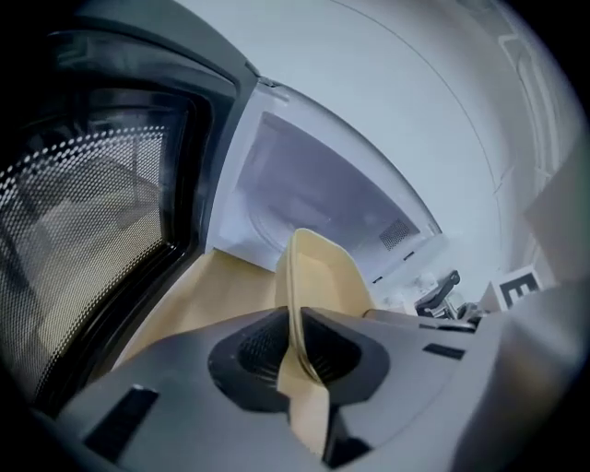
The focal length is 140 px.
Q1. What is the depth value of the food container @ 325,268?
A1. Approximately 19.8 centimeters.

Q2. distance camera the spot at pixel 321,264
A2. Approximately 19.9 centimeters.

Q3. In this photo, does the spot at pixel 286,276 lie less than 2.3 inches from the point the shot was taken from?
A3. No.

